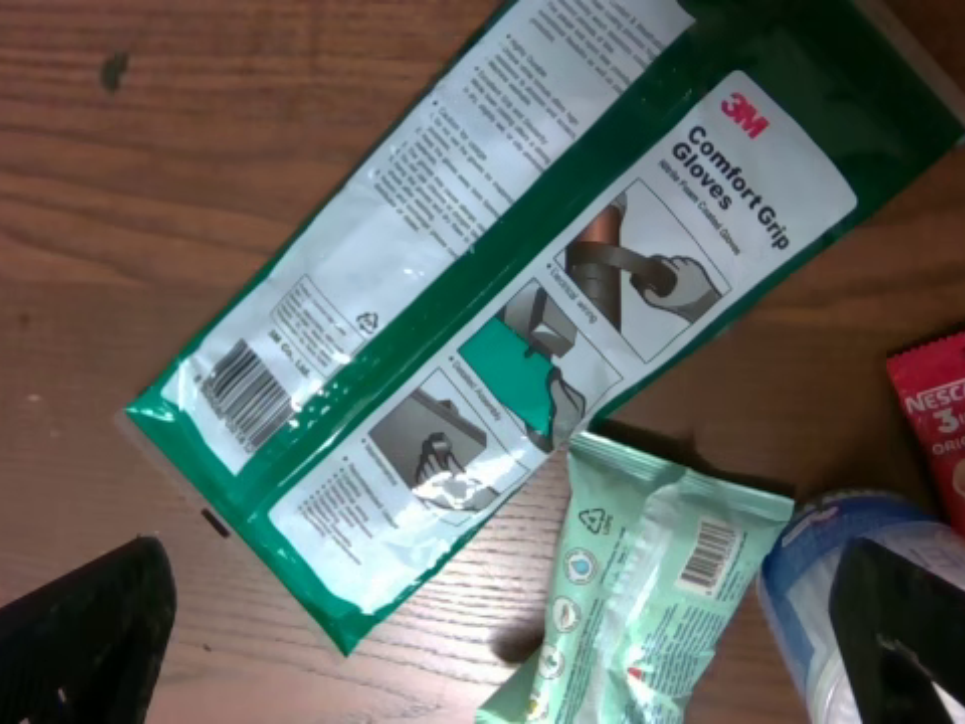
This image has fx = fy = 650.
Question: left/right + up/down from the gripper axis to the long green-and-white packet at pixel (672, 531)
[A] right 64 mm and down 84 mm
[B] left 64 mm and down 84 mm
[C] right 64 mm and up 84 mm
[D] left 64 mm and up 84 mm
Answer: A

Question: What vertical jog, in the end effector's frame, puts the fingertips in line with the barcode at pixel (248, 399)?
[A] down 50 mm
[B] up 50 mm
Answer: A

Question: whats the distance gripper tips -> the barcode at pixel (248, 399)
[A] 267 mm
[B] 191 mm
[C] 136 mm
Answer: B

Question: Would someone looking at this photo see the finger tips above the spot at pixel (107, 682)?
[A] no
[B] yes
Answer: B

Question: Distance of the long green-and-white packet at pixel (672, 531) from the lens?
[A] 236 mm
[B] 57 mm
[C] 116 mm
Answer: A

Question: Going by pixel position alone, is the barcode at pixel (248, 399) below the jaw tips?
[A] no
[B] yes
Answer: A

